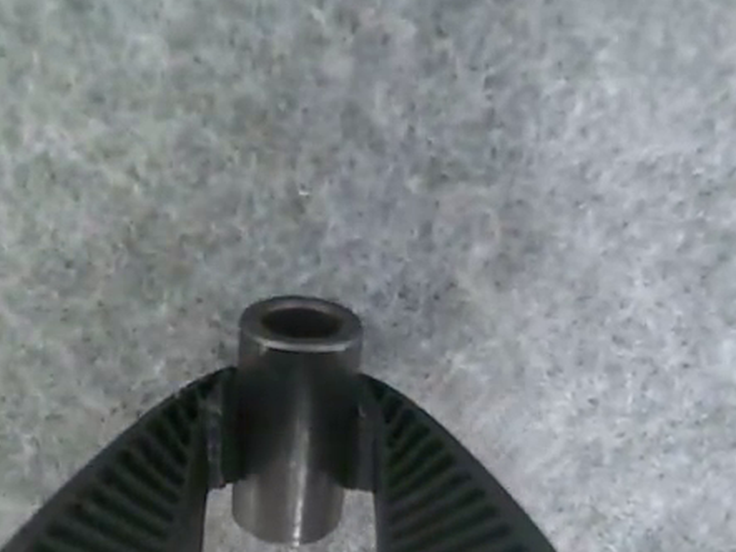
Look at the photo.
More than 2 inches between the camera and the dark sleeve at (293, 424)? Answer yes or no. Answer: Yes.
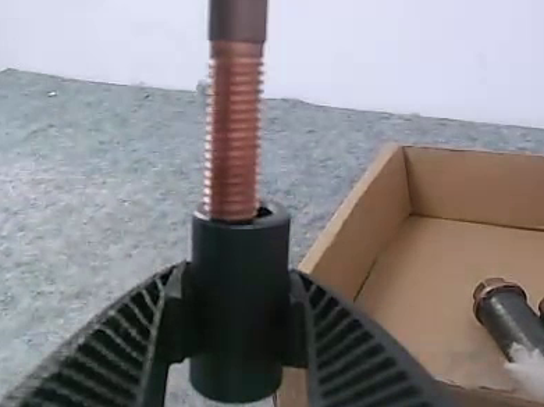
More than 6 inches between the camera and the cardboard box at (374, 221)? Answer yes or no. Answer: Yes.
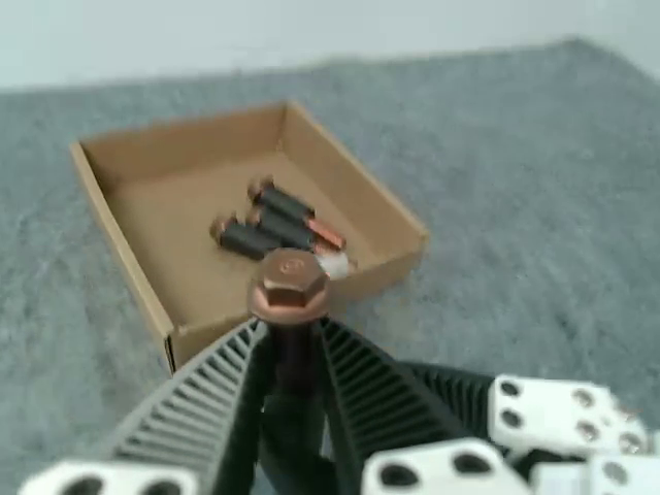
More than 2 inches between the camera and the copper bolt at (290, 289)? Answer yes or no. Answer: Yes.
